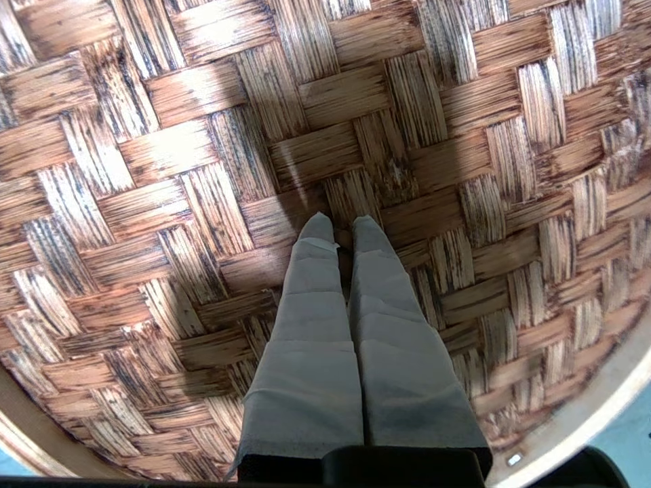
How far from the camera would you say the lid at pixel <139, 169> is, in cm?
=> 14.7
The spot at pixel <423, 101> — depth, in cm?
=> 15.1
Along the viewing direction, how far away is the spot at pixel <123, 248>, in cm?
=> 15.4
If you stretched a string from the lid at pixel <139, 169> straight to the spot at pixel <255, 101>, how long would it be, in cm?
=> 4.6
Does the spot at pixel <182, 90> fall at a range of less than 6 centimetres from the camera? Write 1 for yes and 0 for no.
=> 0
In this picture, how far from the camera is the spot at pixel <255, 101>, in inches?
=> 5.7
